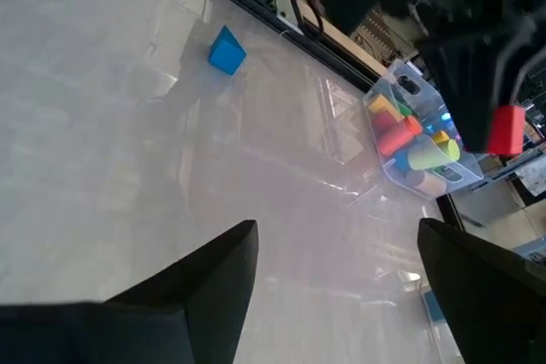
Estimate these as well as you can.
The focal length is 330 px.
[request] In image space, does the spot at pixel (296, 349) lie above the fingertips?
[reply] No.
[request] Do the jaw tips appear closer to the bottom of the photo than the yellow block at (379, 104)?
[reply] Yes.
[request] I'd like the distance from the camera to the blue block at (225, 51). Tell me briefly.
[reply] Around 0.323 meters.
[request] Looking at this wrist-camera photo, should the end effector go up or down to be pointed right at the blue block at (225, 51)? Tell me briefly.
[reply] Up, as the camera sees it.
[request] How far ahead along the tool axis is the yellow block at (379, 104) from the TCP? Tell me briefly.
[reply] 0.420 meters in the pointing direction.
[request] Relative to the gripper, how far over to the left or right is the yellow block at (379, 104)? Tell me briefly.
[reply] Looks like 0.100 meters right.
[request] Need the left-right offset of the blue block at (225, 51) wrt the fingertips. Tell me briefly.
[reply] About 0.091 meters left, I think.
